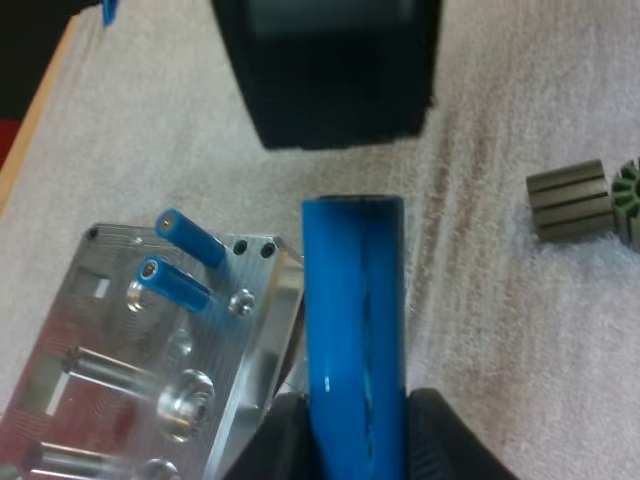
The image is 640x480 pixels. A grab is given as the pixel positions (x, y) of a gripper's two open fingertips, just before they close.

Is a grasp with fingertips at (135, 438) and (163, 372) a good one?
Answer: No

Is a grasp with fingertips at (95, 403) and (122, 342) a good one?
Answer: Yes

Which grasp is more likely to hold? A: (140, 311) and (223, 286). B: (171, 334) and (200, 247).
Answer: A

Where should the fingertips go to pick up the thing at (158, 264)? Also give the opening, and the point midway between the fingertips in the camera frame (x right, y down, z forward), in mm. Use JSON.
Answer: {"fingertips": [[181, 264], [181, 315]], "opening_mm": 35, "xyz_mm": [-93, 24, 375]}

